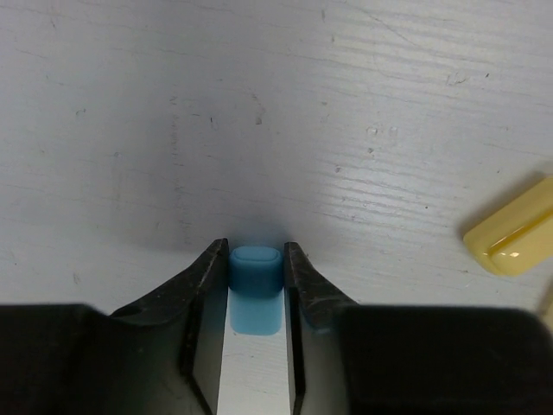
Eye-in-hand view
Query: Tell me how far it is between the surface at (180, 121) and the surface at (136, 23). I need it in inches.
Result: Best guess: 1.4 in.
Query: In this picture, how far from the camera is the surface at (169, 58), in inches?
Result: The depth is 4.6 in.
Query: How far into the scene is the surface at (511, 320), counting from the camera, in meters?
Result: It's about 0.033 m away.
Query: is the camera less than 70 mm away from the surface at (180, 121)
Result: No
